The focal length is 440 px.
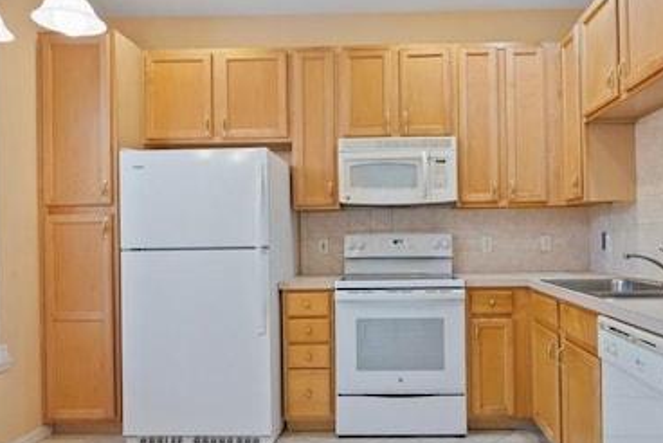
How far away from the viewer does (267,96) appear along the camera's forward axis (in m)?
3.00

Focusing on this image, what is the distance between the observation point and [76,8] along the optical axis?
1.74 m

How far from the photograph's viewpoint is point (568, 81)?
2562 mm

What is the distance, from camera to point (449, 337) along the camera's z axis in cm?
245

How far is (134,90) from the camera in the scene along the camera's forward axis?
299 centimetres

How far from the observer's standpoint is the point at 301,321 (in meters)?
2.65

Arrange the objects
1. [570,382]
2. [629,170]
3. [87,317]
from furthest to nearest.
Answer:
[87,317] > [629,170] > [570,382]

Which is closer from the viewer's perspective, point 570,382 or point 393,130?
point 570,382

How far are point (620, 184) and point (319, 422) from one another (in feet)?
7.25

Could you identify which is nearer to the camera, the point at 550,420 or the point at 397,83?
the point at 550,420

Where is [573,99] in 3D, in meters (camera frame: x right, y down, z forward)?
(1.45, -0.72, 2.48)

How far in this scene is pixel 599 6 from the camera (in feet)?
6.87

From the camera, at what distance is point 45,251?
2.80m

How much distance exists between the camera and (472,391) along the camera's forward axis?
245 centimetres

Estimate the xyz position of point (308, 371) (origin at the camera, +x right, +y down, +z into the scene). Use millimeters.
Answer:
(-111, 888, 2617)

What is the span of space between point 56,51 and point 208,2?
3.13 feet

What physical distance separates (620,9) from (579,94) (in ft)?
1.95

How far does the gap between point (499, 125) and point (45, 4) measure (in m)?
2.36

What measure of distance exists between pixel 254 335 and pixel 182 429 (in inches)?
25.9

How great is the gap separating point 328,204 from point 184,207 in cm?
87

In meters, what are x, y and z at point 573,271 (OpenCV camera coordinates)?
(1.69, 0.34, 2.87)

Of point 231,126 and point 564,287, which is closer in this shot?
point 564,287

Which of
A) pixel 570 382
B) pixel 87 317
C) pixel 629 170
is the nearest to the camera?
pixel 570 382
